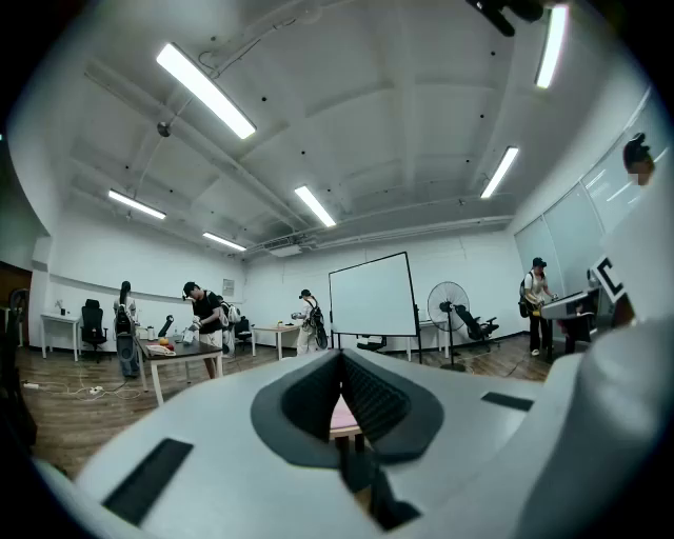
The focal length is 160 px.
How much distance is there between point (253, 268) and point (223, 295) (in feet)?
4.577

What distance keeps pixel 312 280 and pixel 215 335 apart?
287.3 cm

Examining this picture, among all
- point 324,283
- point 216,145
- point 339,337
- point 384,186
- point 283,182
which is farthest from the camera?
point 324,283

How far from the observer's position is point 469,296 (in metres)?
2.912

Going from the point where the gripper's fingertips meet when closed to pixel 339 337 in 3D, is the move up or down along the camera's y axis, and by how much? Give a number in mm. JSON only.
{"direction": "down", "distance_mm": 1515}

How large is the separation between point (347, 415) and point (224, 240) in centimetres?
414.8

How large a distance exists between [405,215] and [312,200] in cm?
262.9

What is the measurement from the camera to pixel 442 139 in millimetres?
1979

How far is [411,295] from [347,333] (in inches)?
38.78

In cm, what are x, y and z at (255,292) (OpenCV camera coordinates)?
(-280.8, 70.0, 511.6)

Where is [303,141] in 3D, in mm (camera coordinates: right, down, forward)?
(-522, -2086, 2084)

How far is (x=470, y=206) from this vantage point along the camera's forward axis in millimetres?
3091

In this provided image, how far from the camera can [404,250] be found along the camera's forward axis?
367.5 centimetres

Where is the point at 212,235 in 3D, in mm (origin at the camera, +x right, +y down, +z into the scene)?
(-2782, -824, 2972)

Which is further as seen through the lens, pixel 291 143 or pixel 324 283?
pixel 324 283

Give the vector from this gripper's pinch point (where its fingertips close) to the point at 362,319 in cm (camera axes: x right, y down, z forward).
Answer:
(31.3, 53.2, 177.4)

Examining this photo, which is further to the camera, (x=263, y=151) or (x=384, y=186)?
(x=384, y=186)

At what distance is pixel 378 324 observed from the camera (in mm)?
1731

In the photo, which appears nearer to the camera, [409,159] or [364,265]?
[364,265]

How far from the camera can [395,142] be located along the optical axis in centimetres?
218.9

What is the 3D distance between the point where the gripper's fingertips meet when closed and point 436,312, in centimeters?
281.8

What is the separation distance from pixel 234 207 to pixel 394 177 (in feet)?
11.928

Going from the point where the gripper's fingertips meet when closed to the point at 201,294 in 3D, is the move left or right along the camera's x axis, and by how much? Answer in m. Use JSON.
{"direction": "left", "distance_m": 1.900}

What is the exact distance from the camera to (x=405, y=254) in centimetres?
161.2

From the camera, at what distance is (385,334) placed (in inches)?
65.24

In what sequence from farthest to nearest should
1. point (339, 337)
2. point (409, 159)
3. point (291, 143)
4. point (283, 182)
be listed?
point (339, 337), point (283, 182), point (409, 159), point (291, 143)

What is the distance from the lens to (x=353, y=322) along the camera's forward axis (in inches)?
77.85
